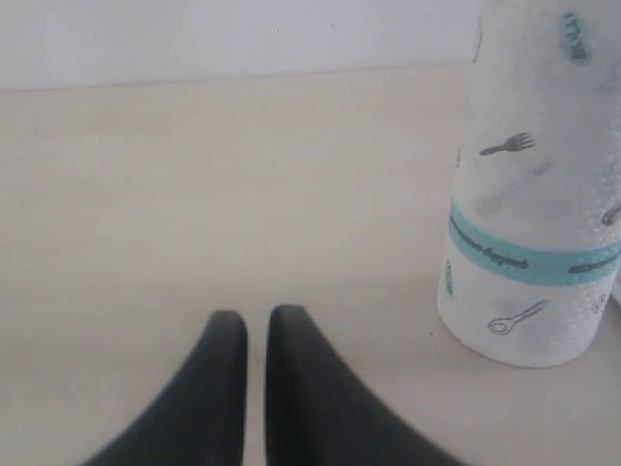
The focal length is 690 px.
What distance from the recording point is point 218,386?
3.44 inches

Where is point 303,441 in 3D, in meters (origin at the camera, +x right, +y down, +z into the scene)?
(-0.001, 0.024, 0.081)

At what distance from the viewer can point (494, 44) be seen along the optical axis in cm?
28.7

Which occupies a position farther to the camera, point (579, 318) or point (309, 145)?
point (309, 145)

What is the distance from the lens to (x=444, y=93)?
2.140 feet

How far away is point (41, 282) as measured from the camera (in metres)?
0.418

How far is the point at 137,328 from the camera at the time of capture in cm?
38.5

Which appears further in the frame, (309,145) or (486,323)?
(309,145)

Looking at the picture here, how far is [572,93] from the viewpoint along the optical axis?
0.277 meters

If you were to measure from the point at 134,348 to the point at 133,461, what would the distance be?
1.039 ft

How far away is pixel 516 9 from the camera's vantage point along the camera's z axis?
0.889 ft

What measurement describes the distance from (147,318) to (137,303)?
1.6 centimetres

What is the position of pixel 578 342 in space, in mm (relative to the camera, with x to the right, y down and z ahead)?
(133, 55, 365)

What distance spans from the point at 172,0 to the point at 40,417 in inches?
16.75

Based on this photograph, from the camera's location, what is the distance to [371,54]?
27.29 inches

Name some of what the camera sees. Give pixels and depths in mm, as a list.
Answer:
- roll (556, 137): 289 mm

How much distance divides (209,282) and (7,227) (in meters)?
0.159

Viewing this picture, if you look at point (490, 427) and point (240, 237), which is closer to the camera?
point (490, 427)
